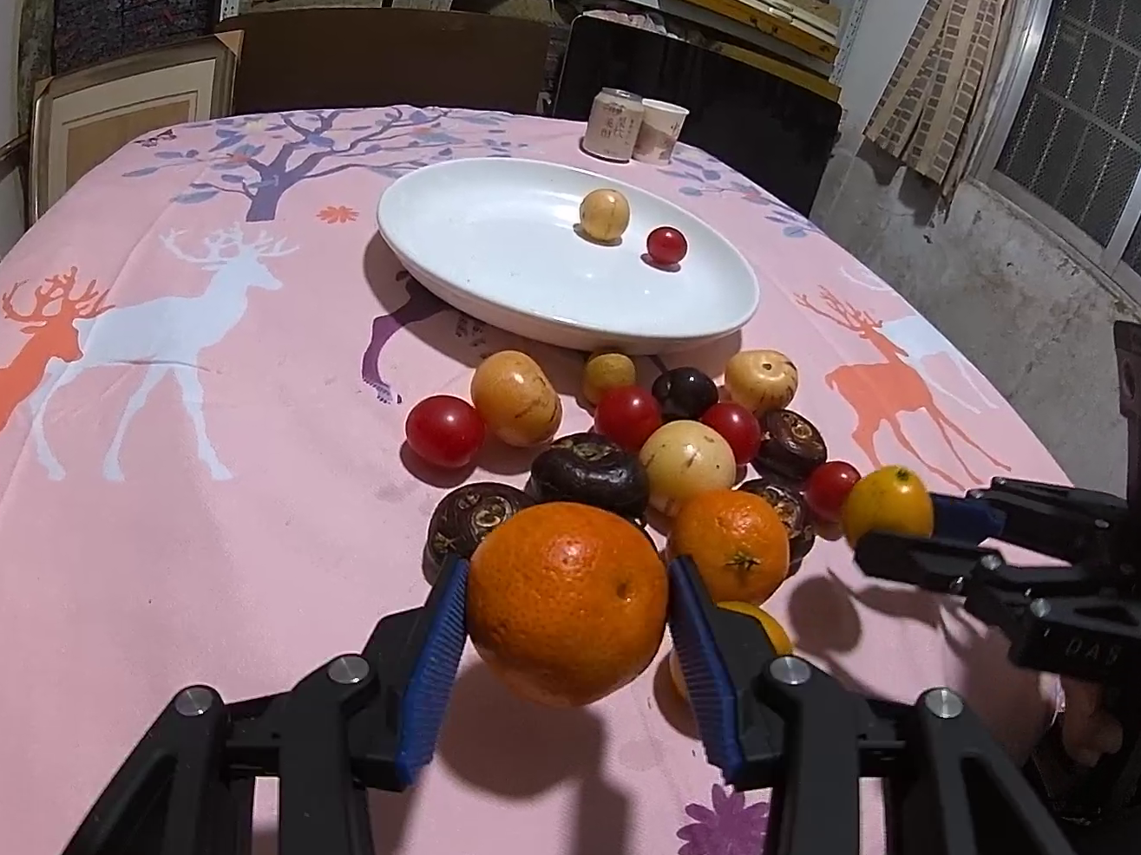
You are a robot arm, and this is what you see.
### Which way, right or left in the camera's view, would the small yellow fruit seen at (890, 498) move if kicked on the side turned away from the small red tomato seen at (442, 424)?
left

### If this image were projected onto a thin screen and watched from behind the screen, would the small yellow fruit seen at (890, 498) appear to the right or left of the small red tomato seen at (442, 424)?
left

